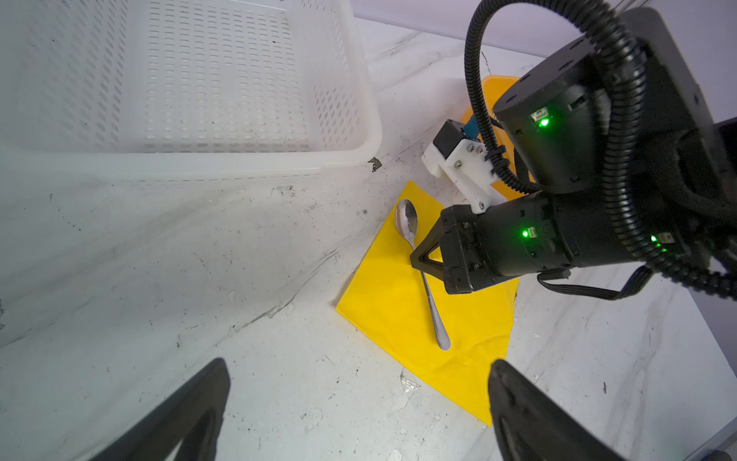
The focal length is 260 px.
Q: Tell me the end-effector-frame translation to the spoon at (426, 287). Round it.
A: right by 3 in / down by 4 in / forward by 7 in
